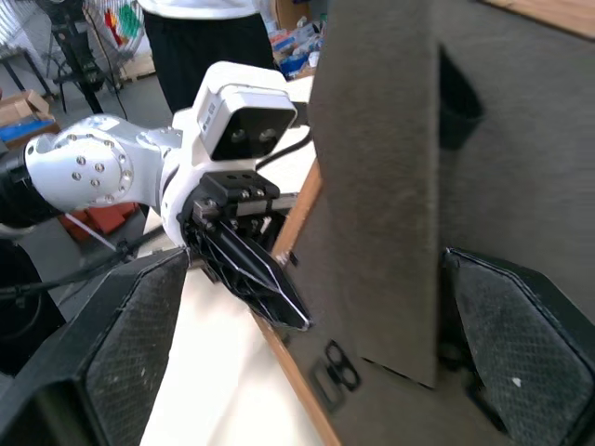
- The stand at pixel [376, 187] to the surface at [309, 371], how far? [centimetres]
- Best guess: 11cm.
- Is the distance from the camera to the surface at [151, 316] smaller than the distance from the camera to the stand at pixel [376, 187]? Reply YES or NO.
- YES
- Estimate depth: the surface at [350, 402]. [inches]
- Around 6in.
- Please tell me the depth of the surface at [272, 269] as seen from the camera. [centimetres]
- 16cm from the camera.
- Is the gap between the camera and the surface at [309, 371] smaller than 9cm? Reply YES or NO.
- NO
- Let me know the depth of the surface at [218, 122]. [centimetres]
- It's roughly 18cm from the lens.
